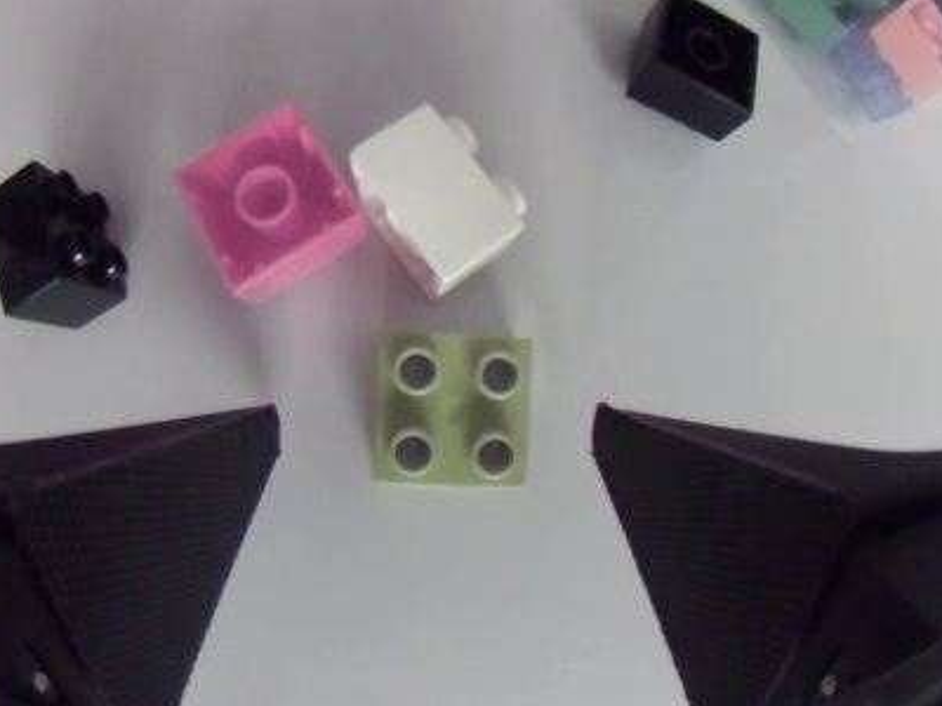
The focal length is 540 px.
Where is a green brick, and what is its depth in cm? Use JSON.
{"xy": [450, 408], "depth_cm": 10.3}
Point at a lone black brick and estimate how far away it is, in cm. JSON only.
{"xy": [57, 241], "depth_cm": 9.3}
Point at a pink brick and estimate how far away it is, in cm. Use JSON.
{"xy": [269, 201], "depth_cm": 11.0}
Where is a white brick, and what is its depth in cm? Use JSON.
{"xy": [434, 201], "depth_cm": 10.0}
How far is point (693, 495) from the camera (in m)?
0.07
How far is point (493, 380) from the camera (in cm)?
10.5
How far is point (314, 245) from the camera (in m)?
0.11
